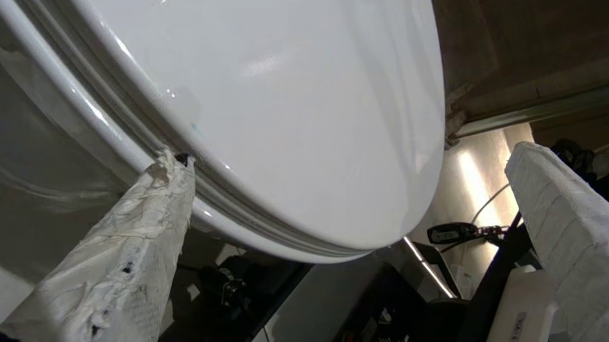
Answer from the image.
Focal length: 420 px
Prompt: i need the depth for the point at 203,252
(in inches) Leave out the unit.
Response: 28

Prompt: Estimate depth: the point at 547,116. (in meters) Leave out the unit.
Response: 1.12

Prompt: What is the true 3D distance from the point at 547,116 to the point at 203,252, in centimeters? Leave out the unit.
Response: 98

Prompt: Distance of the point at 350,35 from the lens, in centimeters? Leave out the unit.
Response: 32

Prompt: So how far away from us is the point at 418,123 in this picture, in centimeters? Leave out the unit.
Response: 37

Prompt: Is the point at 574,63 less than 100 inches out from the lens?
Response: yep

